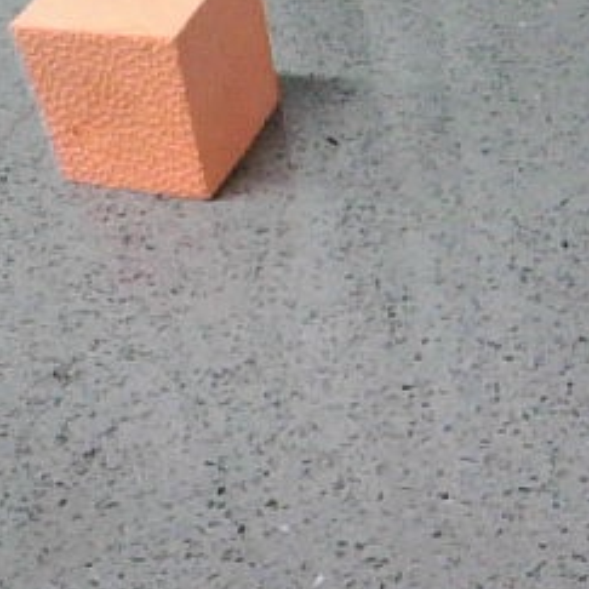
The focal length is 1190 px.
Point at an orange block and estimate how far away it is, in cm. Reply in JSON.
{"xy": [146, 49], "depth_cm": 36.8}
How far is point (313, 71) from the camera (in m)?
0.453
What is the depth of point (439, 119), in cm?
42.2
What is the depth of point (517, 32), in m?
0.454
